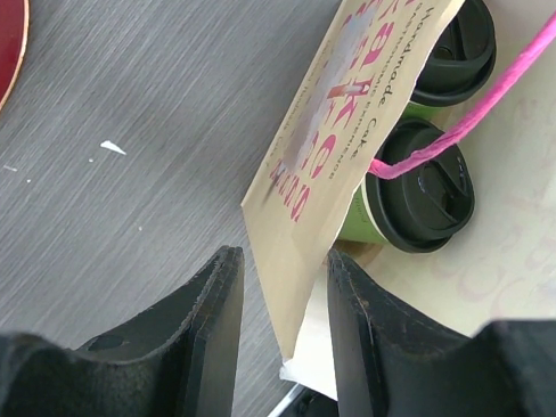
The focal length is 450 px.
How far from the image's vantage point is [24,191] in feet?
1.289

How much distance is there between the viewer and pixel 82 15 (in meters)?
0.369

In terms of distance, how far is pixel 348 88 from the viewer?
0.687 ft

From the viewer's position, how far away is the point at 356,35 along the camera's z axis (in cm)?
24.6

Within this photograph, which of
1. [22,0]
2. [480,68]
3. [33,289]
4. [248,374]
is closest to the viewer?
[480,68]

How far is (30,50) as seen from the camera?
0.370m

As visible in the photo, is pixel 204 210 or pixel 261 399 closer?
pixel 204 210

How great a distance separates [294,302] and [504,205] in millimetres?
177

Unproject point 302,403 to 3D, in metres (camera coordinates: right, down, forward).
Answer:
(0.025, 0.197, 0.453)

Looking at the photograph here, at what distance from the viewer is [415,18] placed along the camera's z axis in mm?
166

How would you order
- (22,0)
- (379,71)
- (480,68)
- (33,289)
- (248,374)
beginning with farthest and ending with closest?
(248,374), (33,289), (22,0), (480,68), (379,71)

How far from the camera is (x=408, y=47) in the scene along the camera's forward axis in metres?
0.159

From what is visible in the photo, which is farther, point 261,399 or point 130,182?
point 261,399

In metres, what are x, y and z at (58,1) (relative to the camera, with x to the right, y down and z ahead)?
(-0.179, -0.169, 0.365)

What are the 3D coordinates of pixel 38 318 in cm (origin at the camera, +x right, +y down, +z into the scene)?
(-22.0, 10.1, 41.7)

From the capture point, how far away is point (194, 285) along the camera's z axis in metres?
0.107

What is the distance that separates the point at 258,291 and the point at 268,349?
0.062 metres

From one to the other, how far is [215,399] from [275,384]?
0.387 m

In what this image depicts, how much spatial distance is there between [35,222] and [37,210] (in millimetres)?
11

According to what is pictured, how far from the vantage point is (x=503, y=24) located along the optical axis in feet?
0.883

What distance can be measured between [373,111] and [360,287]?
8.3 cm

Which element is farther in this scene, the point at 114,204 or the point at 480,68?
the point at 114,204

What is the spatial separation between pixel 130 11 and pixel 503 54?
0.291 m
